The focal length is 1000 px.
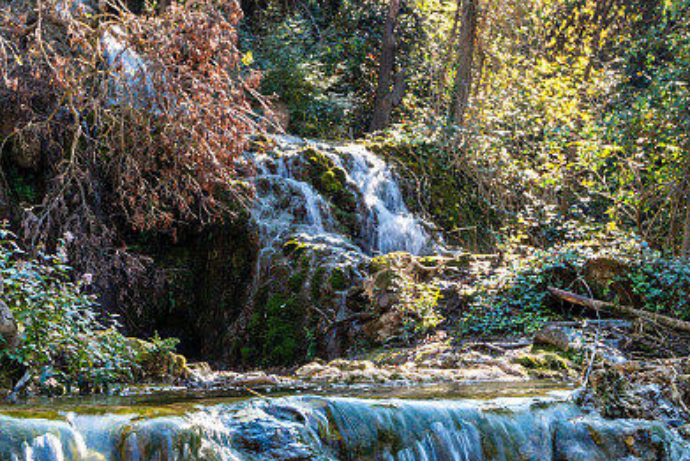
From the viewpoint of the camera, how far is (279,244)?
39.5ft

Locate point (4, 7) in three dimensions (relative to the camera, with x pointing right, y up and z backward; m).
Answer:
(-3.52, 2.30, -10.55)

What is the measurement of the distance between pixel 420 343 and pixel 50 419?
5900 millimetres

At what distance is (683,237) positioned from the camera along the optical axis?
1256cm

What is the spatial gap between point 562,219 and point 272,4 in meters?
7.72

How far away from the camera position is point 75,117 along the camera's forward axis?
10.7 meters

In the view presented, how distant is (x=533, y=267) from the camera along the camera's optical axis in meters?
11.8

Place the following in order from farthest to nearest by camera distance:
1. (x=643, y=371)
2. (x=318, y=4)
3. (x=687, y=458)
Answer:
(x=318, y=4) → (x=643, y=371) → (x=687, y=458)

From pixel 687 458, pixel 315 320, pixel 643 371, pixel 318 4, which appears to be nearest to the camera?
pixel 687 458

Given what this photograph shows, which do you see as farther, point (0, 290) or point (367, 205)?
point (367, 205)

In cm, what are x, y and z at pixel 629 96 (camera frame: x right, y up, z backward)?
(427, 201, -1490)

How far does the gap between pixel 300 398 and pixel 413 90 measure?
14.2 metres

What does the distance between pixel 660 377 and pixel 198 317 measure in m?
6.14

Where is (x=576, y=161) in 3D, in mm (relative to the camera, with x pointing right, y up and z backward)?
(3611, 1073, -15509)

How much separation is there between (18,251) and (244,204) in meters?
3.51

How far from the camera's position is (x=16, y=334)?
8.02m

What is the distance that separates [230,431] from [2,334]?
111 inches

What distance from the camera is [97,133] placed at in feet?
36.4

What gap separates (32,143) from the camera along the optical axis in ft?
35.6

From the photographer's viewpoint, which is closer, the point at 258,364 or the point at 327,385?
the point at 327,385

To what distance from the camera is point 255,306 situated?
11.8 metres

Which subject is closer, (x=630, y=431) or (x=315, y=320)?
(x=630, y=431)

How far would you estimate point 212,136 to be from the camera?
10.9 meters
